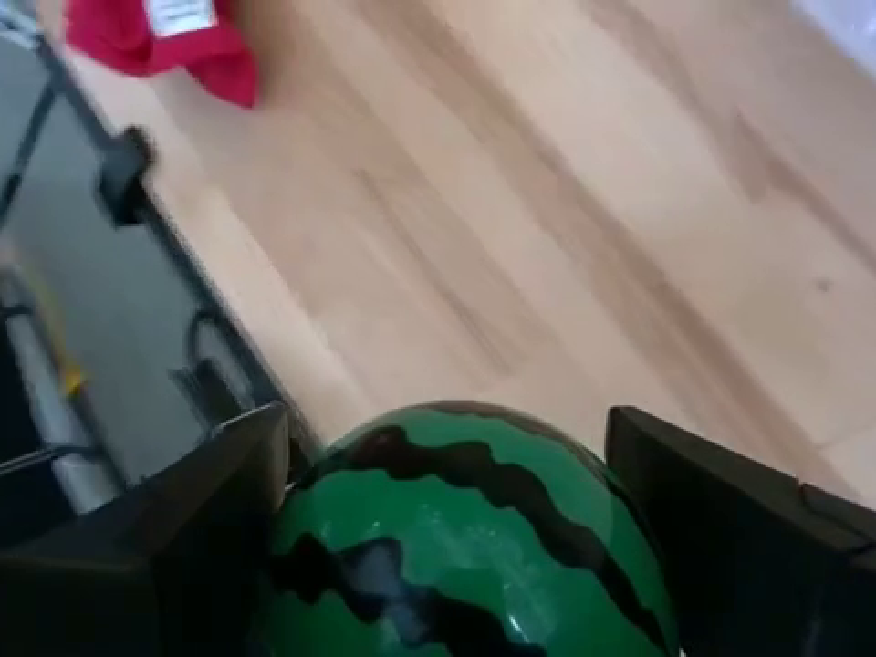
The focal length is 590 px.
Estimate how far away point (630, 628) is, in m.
0.067
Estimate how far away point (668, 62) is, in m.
0.191
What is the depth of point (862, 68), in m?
0.166
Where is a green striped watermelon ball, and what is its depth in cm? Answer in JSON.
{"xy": [462, 539], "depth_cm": 6.8}
